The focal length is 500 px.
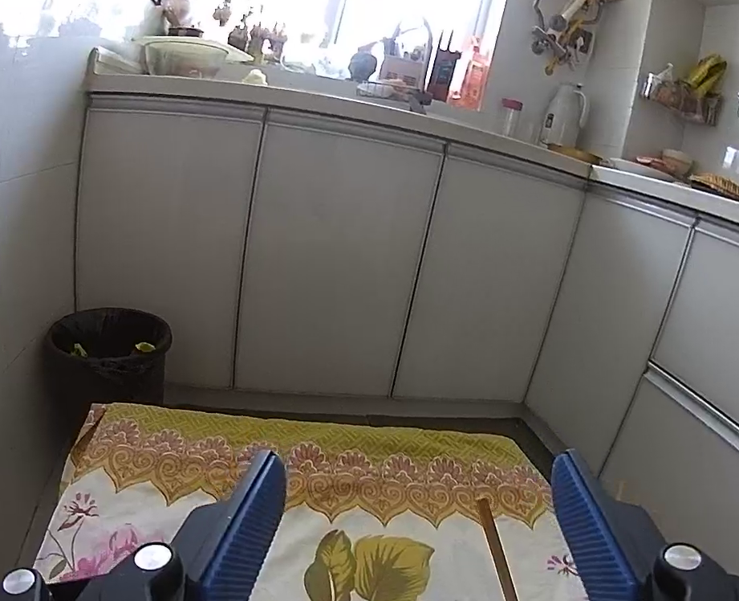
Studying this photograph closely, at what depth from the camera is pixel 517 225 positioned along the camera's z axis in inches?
46.35

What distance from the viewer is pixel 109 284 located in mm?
1011

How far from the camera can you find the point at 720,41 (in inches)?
48.44

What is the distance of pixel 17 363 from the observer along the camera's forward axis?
69.7cm

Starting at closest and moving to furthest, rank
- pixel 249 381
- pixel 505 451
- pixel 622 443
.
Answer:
pixel 505 451, pixel 622 443, pixel 249 381

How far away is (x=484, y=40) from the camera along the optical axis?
1561mm

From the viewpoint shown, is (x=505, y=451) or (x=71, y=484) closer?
(x=71, y=484)

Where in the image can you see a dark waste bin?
[109, 350]

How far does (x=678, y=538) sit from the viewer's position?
2.452 ft

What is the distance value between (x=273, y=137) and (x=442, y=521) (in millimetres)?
805

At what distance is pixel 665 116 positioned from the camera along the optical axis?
4.520 ft

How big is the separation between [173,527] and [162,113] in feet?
2.67

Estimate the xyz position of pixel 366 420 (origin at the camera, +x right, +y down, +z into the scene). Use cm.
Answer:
(-1.1, 31.5, 128.0)

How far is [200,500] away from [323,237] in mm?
704

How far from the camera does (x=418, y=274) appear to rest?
116.8 cm

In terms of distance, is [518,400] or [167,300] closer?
[167,300]

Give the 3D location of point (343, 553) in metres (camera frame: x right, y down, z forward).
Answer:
(-0.032, 0.257, 0.460)

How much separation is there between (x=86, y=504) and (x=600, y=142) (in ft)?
5.58

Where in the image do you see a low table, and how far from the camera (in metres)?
(163, 516), 0.449 metres
